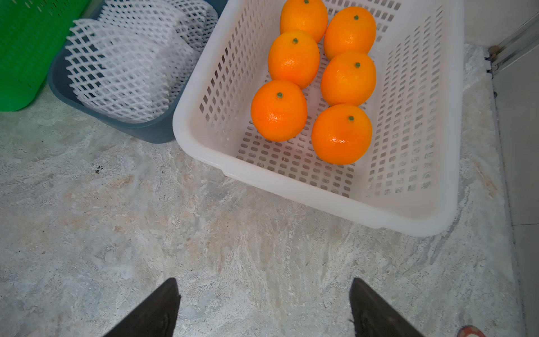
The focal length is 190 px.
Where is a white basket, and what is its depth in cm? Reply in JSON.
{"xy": [395, 191], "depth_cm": 21.9}
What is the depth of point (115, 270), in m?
0.237
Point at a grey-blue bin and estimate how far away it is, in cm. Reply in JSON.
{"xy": [154, 131], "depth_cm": 23.6}
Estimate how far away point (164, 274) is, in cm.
23.8
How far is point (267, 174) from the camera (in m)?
0.168
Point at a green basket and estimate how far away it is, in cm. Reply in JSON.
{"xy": [36, 22], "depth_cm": 27.1}
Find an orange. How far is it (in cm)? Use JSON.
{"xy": [294, 54], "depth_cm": 25.6}
